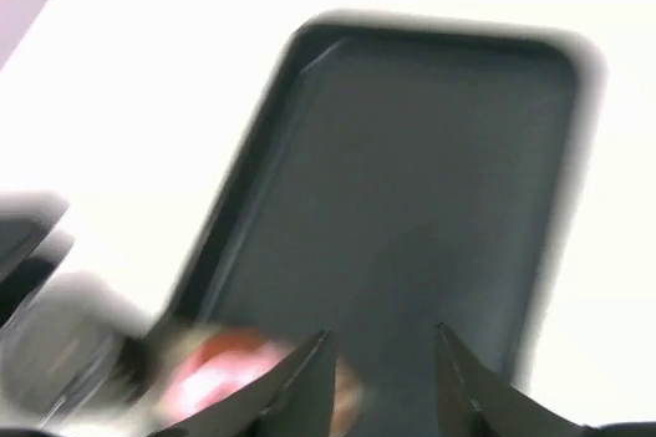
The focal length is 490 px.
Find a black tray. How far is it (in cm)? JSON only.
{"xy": [386, 203], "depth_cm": 35.0}
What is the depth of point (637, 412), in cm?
27.6
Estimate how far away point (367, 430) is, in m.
0.303
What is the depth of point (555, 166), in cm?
33.2
